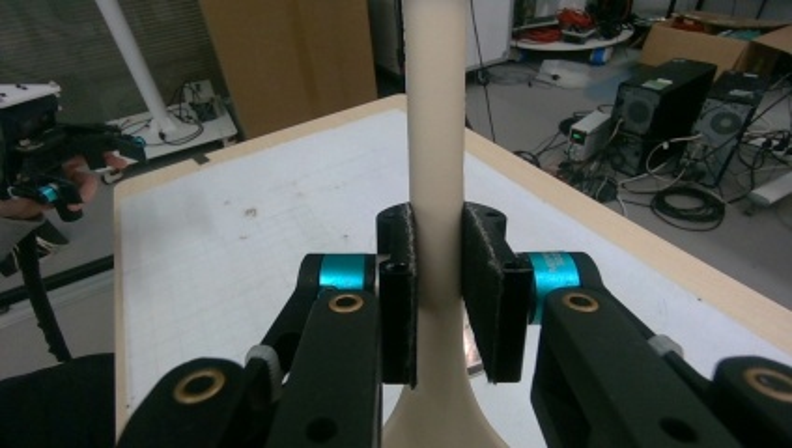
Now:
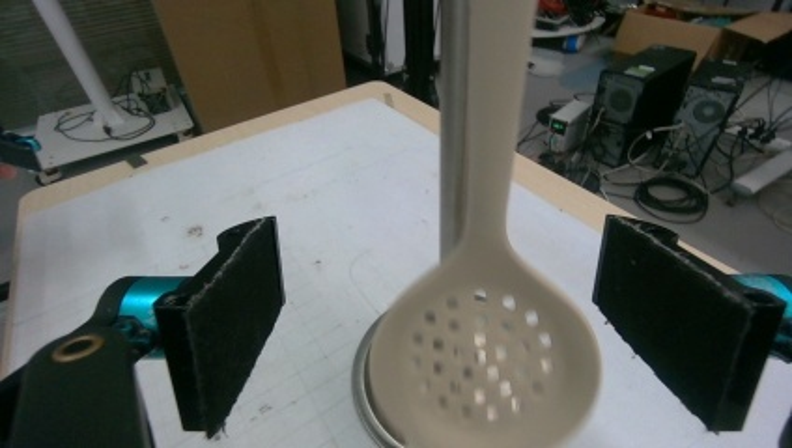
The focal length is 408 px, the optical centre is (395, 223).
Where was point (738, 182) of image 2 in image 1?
[755, 192]
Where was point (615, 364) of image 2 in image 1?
hidden
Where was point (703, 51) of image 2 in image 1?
[728, 64]
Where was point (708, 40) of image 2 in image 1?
[735, 52]
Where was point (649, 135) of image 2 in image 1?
[665, 145]
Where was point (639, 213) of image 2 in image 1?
[653, 220]
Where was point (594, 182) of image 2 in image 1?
[611, 189]
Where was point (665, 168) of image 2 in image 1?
[683, 178]
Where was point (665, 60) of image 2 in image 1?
[685, 73]
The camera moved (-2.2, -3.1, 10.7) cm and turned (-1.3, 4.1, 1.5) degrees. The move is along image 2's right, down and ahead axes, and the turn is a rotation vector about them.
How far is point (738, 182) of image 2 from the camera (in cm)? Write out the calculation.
In image 1: (755, 192)
Lens distortion: small
Without the rotation = (755, 192) rotated by (1.3, -4.1, -1.5) degrees = (706, 176)
Parallax in x = 706 − 738 = -32 px
Pixels from centre = 706 − 395 = 311 px
Depth = (focal length × move right − pixels from centre × move ahead) / parallax = (408 × (-2.2) − 311 × 10.7) / (-32) = (-897.6 − 3327.7) / (-32) = -4225.3 / (-32) = 132.0 cm
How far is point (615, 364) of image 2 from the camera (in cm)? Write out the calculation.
In image 1: hidden, so can't triangulate
Depth by eye ≈ 29.5 cm
